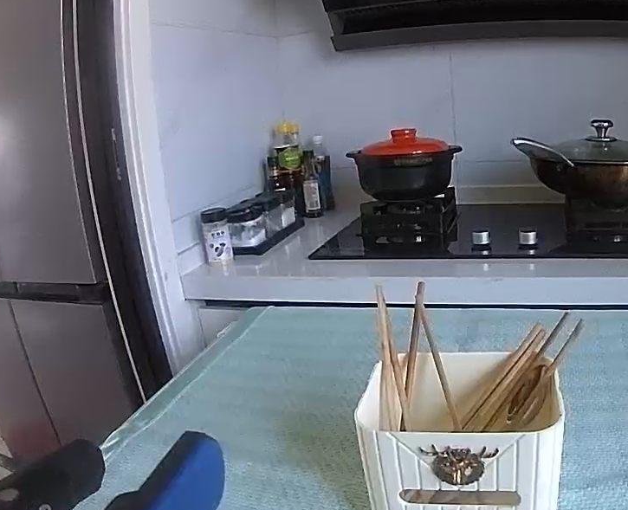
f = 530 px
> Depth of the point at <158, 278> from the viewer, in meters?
Approx. 1.001m
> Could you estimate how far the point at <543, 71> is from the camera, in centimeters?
Approx. 118.2cm
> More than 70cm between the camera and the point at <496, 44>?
Yes
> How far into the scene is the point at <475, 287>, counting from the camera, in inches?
Approx. 32.5in
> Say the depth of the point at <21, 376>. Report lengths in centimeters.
Approx. 135.6cm
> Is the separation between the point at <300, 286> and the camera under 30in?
No
